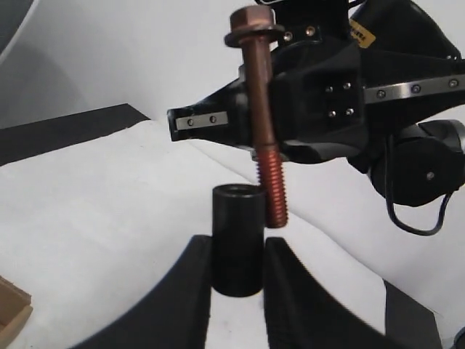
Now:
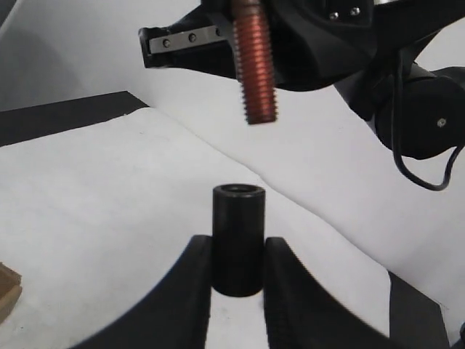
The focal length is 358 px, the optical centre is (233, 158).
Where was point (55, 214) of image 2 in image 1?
[61, 232]
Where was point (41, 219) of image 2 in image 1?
[47, 237]
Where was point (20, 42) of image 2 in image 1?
[21, 55]
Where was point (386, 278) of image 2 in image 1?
[382, 285]
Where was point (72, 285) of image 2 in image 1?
[78, 302]
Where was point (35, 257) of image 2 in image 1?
[42, 276]
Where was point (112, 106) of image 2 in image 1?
[113, 120]
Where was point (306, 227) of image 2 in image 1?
[304, 238]
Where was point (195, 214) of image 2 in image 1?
[195, 228]
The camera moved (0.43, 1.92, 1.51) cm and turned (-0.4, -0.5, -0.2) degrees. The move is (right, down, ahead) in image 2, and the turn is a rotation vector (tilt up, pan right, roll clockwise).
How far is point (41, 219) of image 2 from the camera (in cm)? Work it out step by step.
Same point in image 1: (47, 237)
Lens distortion: small
With the camera's turn undone = (47, 237) rotated by (0.4, 0.5, 0.2) degrees = (51, 233)
Shift in y = 233 - 219 = 14 px
Pixels from centre = 233 - 158 = 75 px
Depth = (focal length × move down - pixels from centre × move ahead) / shift = (358 × 1.92 - 75 × 1.51) / 14 = (687.36 - 113.25) / 14 = 574.11 / 14 = 41.0 cm
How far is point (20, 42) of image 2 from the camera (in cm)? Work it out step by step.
Same point in image 1: (21, 55)
Lens distortion: small
With the camera's turn undone = (21, 55) rotated by (0.4, 0.5, 0.2) degrees = (25, 52)
Shift in y = 52 - 42 = 10 px
Pixels from centre = 52 - 158 = -106 px
Depth = (focal length × move down - pixels from centre × move ahead) / shift = (358 × 1.92 - (-106) × 1.51) / 10 = (687.36 - (-160.06)) / 10 = 847.42 / 10 = 84.7 cm
